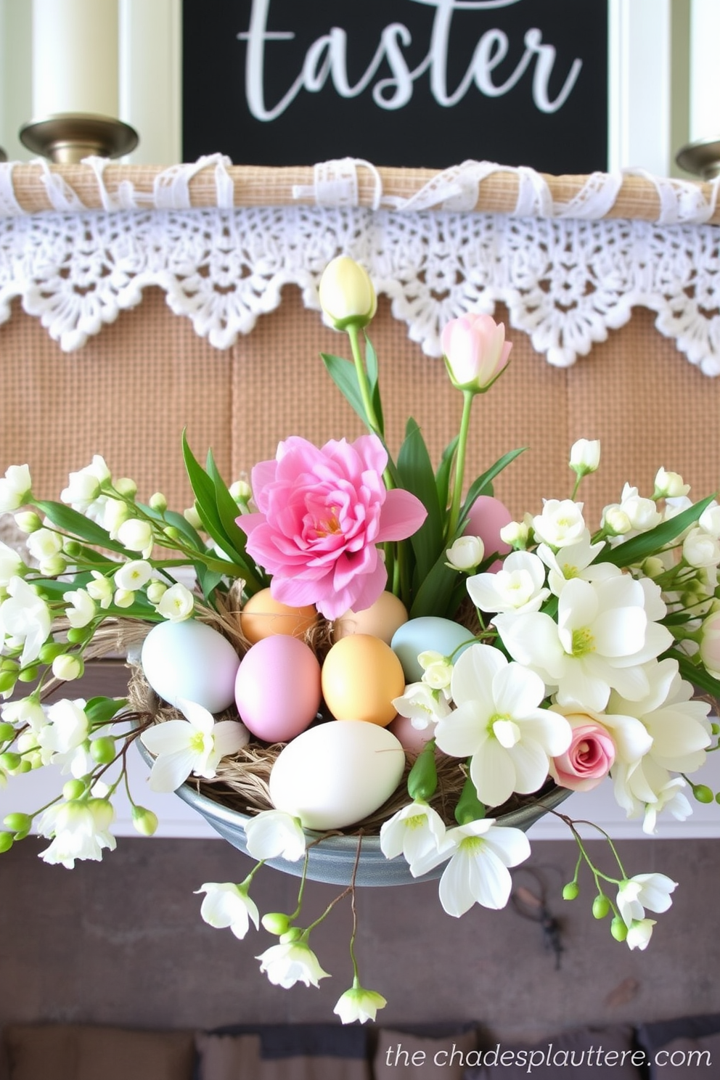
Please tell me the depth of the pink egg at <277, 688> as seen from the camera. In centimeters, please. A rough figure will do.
56 centimeters

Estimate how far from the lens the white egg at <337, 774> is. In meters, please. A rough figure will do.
0.52 meters

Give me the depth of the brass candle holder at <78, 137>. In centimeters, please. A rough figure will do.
103 centimeters

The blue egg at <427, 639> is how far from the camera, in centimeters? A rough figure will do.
58 centimeters

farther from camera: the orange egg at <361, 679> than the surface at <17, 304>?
nope

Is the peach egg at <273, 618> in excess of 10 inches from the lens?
yep

